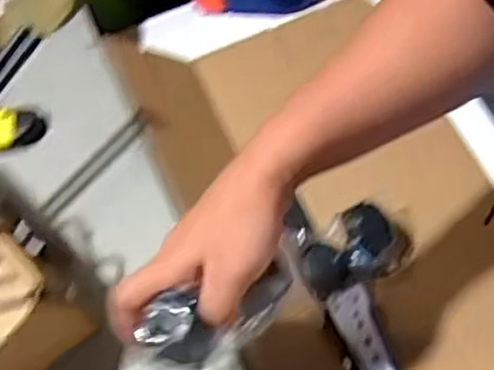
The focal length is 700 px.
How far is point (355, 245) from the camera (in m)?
0.620
